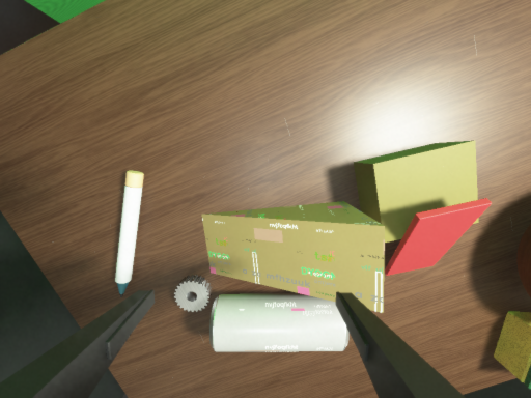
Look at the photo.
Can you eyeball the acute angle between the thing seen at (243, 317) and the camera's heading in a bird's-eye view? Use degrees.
89°

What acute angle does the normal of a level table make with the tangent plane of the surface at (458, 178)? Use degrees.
90°

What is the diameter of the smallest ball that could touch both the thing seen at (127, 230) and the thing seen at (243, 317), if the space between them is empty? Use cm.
9.8 centimetres

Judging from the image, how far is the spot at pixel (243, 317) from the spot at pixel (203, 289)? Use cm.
5.7 centimetres

